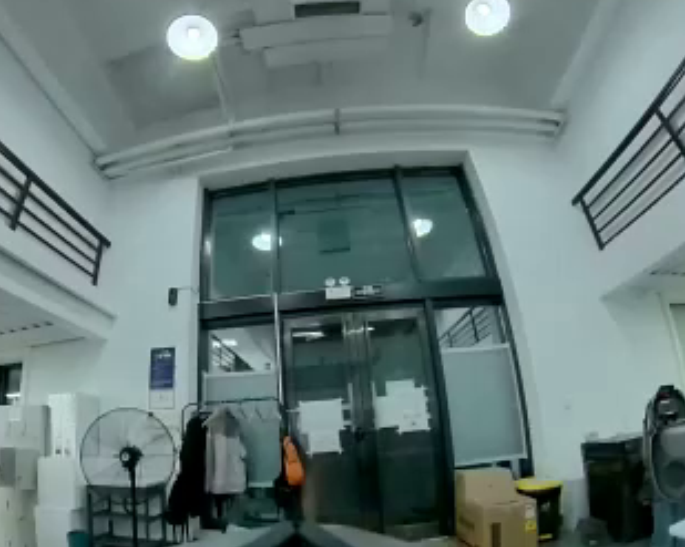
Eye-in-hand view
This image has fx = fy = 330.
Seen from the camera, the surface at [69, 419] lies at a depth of 2.40 meters.
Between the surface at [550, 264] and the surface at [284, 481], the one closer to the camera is the surface at [284, 481].
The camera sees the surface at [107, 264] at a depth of 3.56 meters.
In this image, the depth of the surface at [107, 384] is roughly 2.88 meters.
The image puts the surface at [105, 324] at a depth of 3.13 meters.
